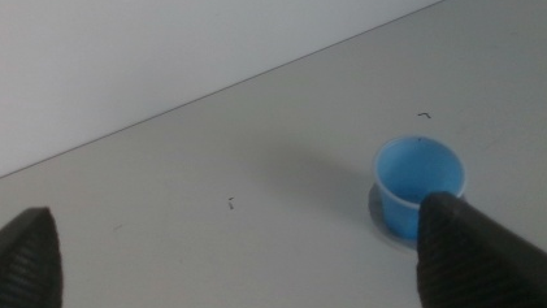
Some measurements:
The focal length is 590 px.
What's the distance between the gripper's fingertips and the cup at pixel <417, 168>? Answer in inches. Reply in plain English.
approx 17.7 in
